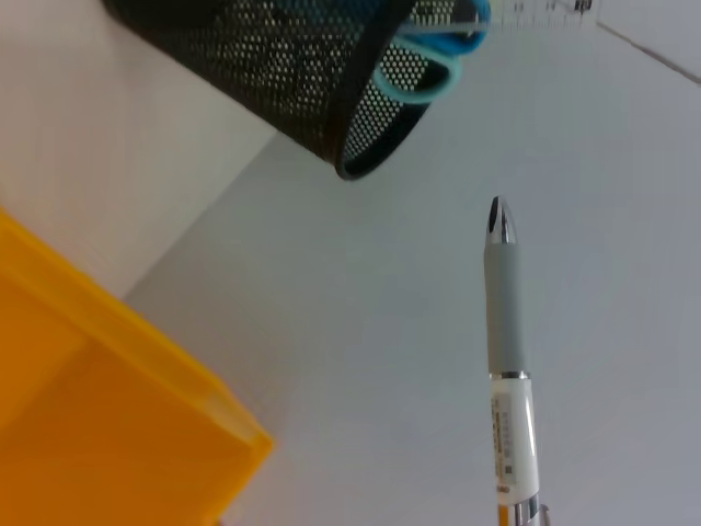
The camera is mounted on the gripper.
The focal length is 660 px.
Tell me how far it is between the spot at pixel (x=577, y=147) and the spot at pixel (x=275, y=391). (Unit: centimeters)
24.3 cm
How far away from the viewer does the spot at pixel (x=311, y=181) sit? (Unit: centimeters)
41.5 cm
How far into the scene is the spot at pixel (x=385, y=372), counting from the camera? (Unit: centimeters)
36.9 cm
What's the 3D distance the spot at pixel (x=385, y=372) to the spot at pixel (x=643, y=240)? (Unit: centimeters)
17.5 cm
